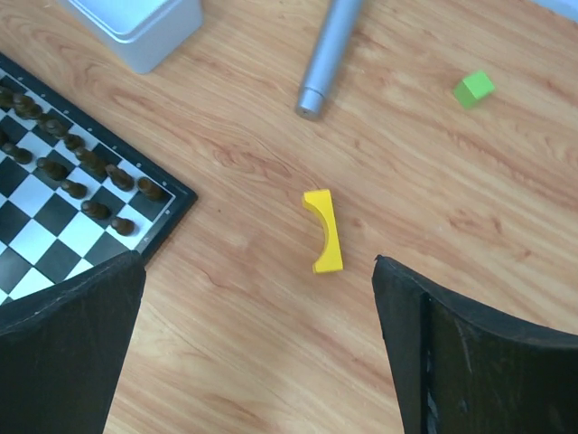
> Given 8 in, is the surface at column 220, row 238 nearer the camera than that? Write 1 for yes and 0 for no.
0
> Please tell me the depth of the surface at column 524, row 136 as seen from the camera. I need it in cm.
41.6
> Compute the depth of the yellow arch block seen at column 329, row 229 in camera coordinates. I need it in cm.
35.7
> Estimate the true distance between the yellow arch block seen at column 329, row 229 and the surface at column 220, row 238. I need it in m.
0.105
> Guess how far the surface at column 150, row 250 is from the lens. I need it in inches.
14.0
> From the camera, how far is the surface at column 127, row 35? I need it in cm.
35.1
